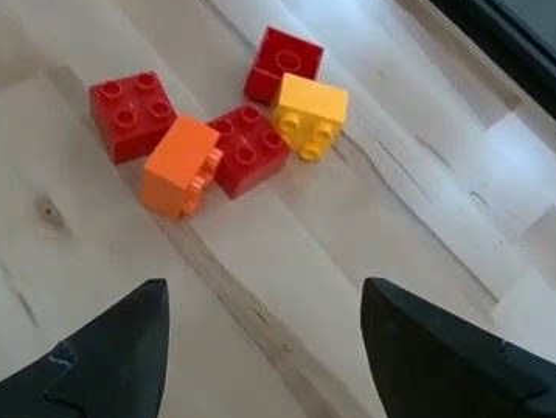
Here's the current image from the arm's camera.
Query: Does the robot need to move its hand up or down, as its camera sees things, to point at the yellow cube?
Result: up
Query: Would the hand remain short of the small orange block following a 7 centimetres forward move along its axis? Answer yes or no.
Result: yes
Query: To center the small orange block on the gripper's axis, what sideways and vertical motion is required? Roughly is fine. Don't use digits.
Result: left: three centimetres, up: one centimetre
Query: State whether the yellow cube appears left or right of the gripper.
Result: right
Query: Forward distance along the approach axis, fingertips to the yellow cube? Roughly is fine. Don't use digits.
Result: fourteen centimetres
